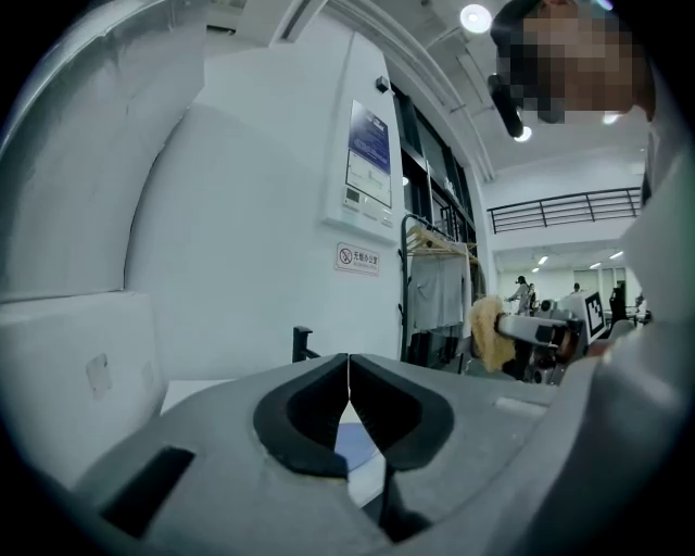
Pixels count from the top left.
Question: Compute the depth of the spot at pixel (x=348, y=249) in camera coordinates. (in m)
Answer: 0.683 metres.

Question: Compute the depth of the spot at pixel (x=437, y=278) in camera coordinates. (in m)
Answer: 1.039 metres.

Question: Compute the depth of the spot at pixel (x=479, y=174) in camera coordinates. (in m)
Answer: 3.884 metres.

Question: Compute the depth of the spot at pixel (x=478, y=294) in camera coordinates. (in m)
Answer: 1.050 metres.

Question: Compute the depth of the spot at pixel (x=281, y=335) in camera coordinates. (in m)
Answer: 0.491 metres.

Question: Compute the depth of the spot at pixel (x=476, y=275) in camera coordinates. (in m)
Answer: 1.088 metres.

